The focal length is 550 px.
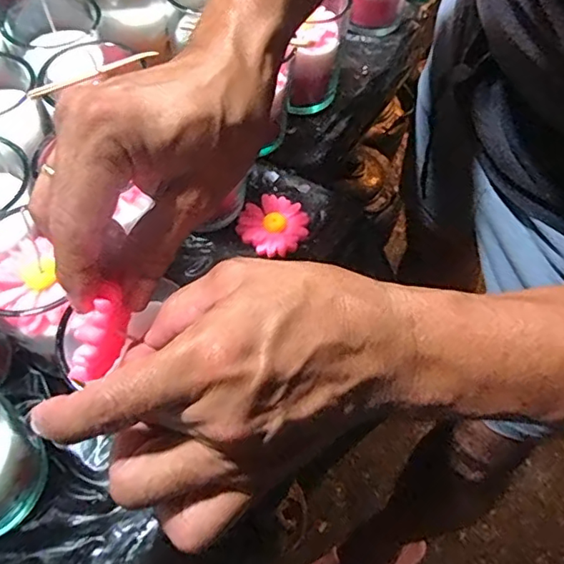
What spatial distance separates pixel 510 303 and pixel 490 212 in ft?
0.885

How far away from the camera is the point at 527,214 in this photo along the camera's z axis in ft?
1.447

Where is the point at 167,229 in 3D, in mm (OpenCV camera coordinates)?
(-53, -25, 253)

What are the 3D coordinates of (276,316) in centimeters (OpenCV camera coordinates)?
(-0.2, 1.2, 20.9)

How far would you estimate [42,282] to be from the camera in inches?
11.91

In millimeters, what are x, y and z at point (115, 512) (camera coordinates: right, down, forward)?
(-93, 127, 321)

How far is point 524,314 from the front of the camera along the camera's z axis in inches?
9.28

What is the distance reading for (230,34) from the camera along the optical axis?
255 millimetres

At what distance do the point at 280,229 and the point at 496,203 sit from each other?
0.202 meters

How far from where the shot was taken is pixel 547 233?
430 millimetres

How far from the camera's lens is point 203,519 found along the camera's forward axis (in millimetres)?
220

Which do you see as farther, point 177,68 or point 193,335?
point 177,68

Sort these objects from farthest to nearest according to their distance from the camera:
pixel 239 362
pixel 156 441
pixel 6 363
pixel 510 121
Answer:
1. pixel 510 121
2. pixel 6 363
3. pixel 156 441
4. pixel 239 362

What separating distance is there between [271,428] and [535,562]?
100.4 centimetres

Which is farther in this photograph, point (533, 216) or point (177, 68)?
point (533, 216)

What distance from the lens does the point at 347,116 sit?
0.482m

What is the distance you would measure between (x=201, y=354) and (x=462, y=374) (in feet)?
0.354

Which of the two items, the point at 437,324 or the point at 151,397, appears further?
the point at 437,324

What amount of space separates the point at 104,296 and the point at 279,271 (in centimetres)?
8.1

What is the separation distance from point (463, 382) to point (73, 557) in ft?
0.735

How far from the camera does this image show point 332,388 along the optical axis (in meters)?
0.219

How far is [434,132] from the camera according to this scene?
1.672 ft

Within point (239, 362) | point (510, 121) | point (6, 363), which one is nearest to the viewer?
point (239, 362)
